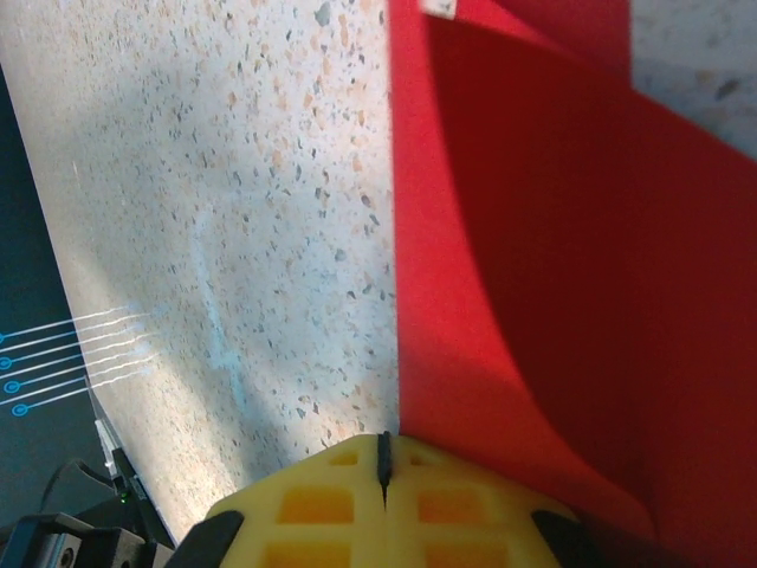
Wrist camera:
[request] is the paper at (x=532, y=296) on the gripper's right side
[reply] Yes.
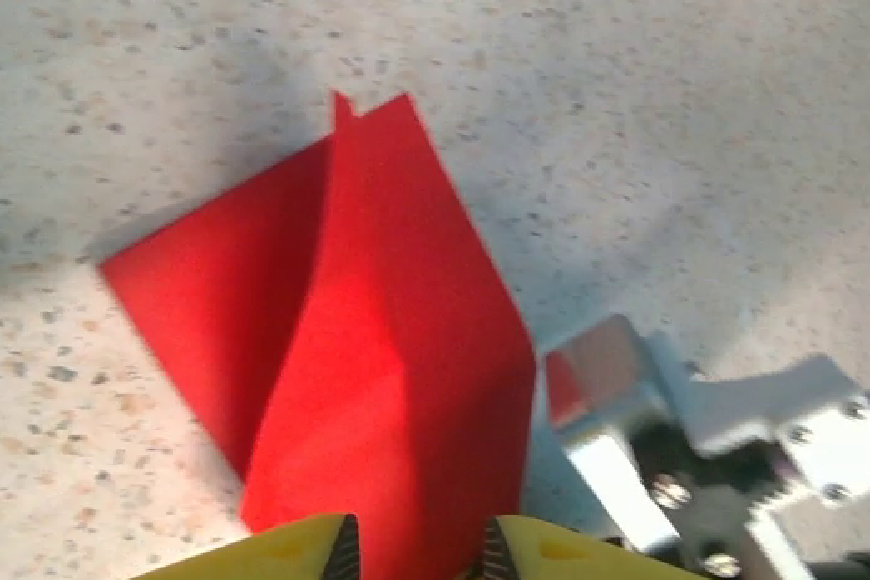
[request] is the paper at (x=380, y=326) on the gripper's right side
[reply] No.
